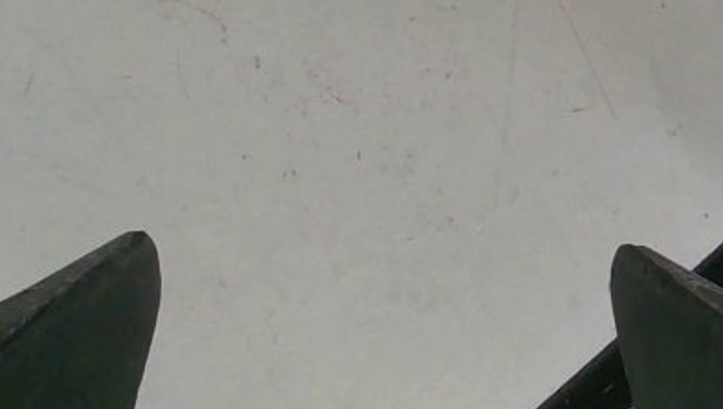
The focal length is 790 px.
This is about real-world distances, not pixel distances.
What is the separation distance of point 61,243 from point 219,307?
0.07 metres

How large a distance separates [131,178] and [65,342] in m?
0.23

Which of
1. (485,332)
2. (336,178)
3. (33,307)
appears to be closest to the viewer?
(33,307)

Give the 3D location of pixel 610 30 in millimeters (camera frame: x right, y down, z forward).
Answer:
(132, -93, 410)

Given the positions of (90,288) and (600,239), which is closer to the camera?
(90,288)

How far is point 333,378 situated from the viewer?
1.197ft

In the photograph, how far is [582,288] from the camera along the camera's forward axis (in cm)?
40.9

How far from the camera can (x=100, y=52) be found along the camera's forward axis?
325mm

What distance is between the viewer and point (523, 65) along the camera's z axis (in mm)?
393

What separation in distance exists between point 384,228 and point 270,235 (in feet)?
0.18

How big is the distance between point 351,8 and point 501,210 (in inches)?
4.85

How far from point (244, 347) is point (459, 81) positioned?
6.31 inches

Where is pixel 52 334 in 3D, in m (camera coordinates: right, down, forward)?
(-0.041, 0.017, 0.107)

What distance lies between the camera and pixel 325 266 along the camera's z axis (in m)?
0.36

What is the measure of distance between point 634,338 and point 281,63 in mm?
247

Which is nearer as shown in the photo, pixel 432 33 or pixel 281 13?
pixel 281 13

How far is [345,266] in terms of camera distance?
14.37 inches

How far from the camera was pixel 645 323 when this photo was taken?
0.422ft

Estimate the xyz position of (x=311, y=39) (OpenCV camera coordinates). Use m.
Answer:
(-0.023, -0.075, 0.355)

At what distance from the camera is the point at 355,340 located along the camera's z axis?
0.37 m

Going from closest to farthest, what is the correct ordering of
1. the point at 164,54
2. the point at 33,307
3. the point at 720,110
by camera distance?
the point at 33,307
the point at 164,54
the point at 720,110

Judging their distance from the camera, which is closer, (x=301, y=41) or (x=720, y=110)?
(x=301, y=41)

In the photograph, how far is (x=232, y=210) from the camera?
1.137 ft
